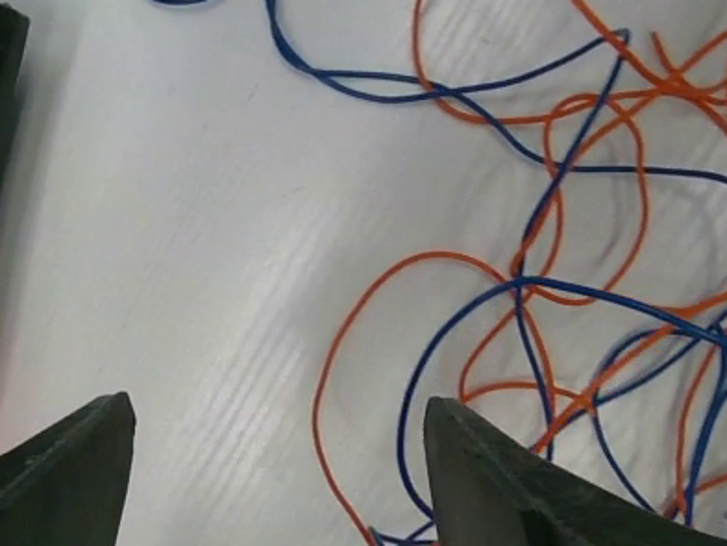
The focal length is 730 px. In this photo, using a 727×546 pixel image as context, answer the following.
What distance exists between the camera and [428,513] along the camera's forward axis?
0.234 metres

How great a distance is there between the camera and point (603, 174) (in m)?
0.222

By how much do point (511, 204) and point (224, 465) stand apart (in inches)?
5.00

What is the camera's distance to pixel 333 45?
228mm

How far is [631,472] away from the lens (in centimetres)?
22.6

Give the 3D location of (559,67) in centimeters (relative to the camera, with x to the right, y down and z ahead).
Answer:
(5.7, -6.0, 22.1)

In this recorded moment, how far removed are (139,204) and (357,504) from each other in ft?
0.405

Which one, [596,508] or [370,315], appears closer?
[596,508]

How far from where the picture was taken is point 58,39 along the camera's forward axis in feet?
0.782

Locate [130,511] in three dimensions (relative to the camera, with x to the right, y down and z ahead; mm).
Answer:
(-83, 85, 247)

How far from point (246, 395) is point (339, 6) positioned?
12.6 centimetres

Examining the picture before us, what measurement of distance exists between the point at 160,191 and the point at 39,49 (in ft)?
0.207

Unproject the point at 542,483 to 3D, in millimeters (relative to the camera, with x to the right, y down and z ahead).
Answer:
(23, 28, 95)

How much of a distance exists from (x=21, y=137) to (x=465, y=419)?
192mm

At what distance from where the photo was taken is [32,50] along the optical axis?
24.0cm

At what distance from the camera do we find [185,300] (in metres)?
0.239

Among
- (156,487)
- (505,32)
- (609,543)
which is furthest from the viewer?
(156,487)

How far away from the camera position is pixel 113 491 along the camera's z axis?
131 mm

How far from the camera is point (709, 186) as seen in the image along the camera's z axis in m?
0.219

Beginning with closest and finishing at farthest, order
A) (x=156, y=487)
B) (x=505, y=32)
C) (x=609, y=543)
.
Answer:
(x=609, y=543), (x=505, y=32), (x=156, y=487)

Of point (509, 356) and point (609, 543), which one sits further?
point (509, 356)

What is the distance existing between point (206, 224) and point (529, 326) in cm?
10.8

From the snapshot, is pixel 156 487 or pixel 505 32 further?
pixel 156 487
